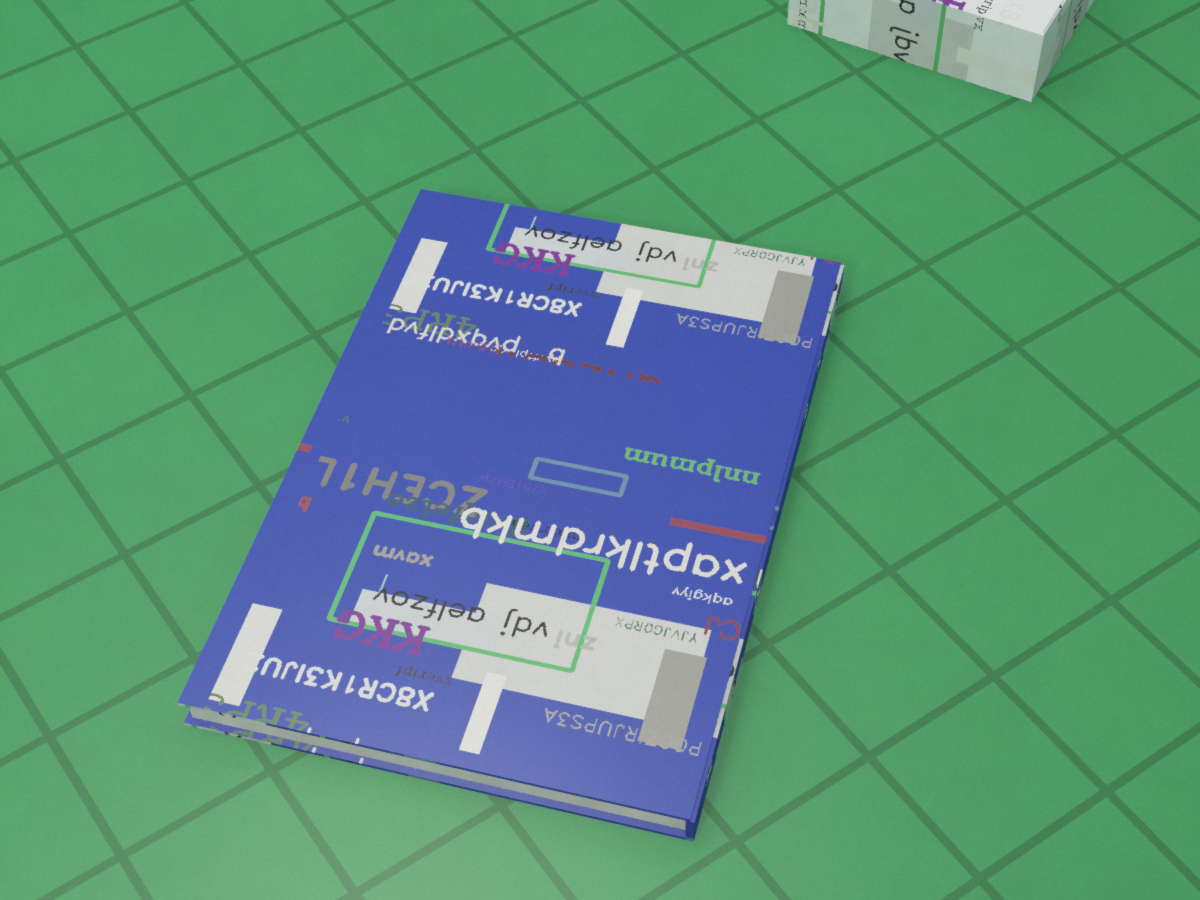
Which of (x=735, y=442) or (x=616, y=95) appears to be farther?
(x=616, y=95)

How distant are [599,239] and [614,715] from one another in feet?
0.54

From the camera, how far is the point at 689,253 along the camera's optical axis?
1.914 ft

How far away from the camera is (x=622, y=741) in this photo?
1.569ft

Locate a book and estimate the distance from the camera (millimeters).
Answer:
(530,514), 523 millimeters

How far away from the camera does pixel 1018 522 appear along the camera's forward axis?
531 mm

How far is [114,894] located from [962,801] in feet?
0.65

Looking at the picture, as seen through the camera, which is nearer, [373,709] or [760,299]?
[373,709]

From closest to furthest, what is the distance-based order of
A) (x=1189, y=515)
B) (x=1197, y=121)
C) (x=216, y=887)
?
(x=216, y=887) → (x=1189, y=515) → (x=1197, y=121)

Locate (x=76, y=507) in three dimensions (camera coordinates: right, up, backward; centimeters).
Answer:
(-14.0, -1.5, -53.9)

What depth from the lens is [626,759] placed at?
475 mm

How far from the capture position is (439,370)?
55.6 centimetres

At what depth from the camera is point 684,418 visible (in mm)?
543

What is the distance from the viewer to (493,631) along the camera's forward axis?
19.65 inches

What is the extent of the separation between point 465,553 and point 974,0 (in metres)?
0.25

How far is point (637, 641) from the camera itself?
0.50m

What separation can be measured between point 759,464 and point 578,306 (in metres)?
0.08

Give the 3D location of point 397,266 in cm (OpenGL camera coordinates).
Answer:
(-5.8, 5.3, -58.2)
